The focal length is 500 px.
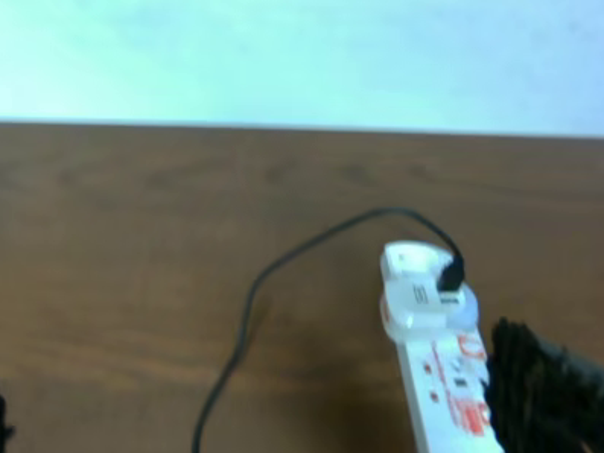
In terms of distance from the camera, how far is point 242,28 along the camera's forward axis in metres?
0.535

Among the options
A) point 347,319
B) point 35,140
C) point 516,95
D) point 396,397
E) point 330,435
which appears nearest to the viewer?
point 330,435

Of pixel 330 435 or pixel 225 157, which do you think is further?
pixel 225 157

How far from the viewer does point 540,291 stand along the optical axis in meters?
0.493

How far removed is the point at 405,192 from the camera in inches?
22.37

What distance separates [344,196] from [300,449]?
27.3 cm

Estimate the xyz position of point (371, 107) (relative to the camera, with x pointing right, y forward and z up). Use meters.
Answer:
(0.083, 0.622, 0.147)

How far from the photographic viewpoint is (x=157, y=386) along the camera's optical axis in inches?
15.23

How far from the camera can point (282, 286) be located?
466mm

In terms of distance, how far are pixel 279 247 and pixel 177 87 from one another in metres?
0.245

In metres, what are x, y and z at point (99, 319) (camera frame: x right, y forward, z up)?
(-0.180, 0.421, -0.084)

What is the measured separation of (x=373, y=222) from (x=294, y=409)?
0.720 feet

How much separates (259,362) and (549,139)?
473mm

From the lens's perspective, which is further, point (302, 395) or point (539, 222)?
point (539, 222)

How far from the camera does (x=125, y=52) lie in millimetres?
544

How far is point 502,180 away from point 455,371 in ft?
0.926

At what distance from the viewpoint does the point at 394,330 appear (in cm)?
40.6

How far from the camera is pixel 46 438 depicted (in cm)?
34.9

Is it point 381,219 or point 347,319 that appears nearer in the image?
point 347,319

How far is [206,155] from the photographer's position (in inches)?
22.90

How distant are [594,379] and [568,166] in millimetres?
613

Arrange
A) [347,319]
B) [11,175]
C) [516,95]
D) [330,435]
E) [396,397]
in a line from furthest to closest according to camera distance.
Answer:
[516,95]
[11,175]
[347,319]
[396,397]
[330,435]

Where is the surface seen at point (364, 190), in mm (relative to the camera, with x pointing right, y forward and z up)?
(67, 564, 40)
